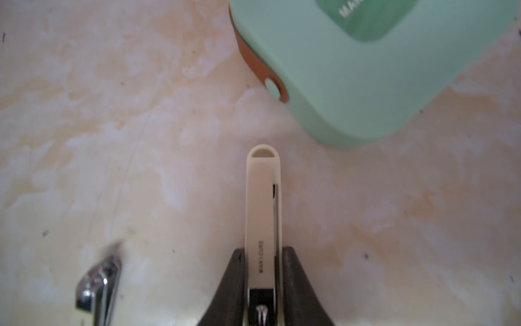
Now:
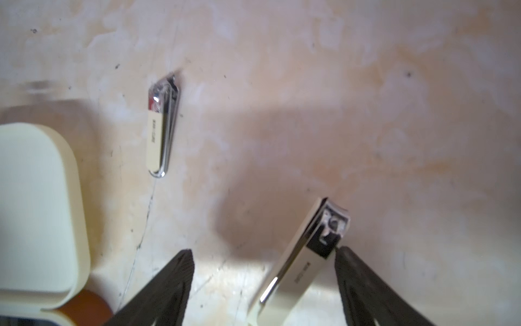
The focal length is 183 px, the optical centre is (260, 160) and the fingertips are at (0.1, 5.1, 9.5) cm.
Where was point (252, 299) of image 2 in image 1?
out of view
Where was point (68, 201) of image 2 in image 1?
out of view
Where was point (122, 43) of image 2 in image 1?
[53, 206]
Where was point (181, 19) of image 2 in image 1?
[125, 184]
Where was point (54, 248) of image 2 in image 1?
out of view
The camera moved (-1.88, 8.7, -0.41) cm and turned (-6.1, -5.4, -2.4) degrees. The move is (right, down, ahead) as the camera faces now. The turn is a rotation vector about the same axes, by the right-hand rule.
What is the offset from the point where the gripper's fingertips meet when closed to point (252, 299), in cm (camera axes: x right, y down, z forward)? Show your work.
Match in image 1: out of view, so can't triangulate
Estimated depth ≈ 11.4 cm
Right of the camera ≈ -0.5 cm
Down from the camera ≈ 8.1 cm
From the fingertips = (right, down, depth) - fingertips = (-0.5, 8.1, 11.4) - (0.1, 5.1, 9.5) = (-0.6, 3.0, 1.9) cm
Would closing now pinch that exact spot? no
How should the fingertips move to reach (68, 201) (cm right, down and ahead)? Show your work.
Match in image 1: out of view, so can't triangulate
Estimated depth ≈ 12.1 cm
Right of the camera ≈ -12.7 cm
Down from the camera ≈ 2.5 cm
From the fingertips = (right, down, depth) - fingertips = (-12.7, 2.5, 12.1) - (0.1, 5.1, 9.5) = (-12.8, -2.6, 2.6) cm
Would closing now pinch that exact spot? no
